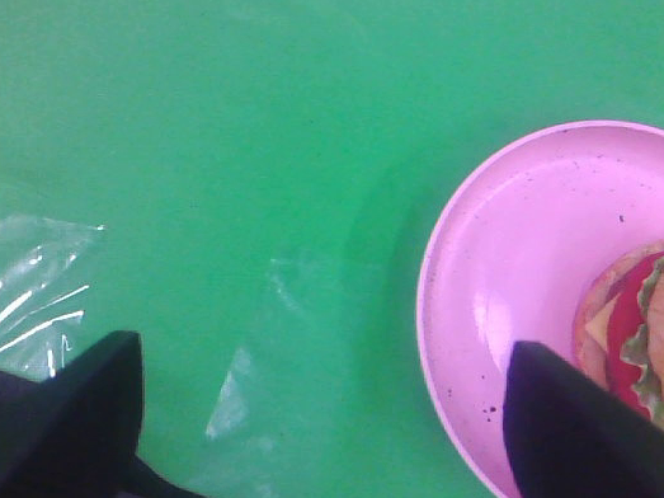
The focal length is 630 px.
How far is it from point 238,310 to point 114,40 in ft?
0.552

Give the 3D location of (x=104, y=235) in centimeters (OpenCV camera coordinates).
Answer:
(-12.1, -0.7, 33.9)

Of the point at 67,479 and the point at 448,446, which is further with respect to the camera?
the point at 448,446

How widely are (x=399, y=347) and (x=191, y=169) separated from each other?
0.486 feet

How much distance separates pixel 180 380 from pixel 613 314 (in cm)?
21.4

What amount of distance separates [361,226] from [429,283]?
0.049m

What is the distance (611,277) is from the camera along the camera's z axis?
1.082ft

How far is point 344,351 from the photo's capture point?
337 mm

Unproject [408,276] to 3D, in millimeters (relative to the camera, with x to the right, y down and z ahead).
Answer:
(41, 15, 346)

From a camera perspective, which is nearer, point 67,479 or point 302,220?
point 67,479

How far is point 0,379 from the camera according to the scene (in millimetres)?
327

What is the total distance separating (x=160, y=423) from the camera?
1.071 ft

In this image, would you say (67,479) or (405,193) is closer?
(67,479)

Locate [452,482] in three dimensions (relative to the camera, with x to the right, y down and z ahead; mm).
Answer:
(61, 118, 331)

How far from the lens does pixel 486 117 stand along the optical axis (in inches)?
14.31

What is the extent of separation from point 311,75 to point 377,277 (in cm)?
12.2

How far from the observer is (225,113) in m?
0.353

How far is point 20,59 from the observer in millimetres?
350

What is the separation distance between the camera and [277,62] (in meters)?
0.360

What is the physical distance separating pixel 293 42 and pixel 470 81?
4.14 inches

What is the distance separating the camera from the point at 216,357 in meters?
0.332
